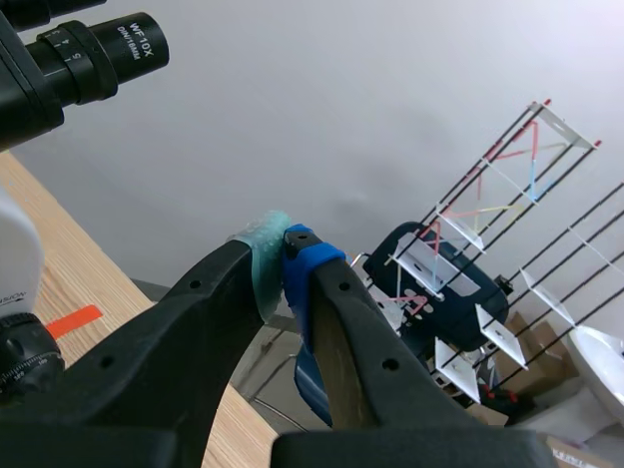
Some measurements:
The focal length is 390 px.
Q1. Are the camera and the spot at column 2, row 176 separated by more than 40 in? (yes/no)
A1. no

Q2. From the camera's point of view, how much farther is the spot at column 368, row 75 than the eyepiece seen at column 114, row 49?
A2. roughly 37.2 in

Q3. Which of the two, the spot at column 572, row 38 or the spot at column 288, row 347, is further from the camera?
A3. the spot at column 288, row 347

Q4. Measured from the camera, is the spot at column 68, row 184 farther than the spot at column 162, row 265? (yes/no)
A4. no

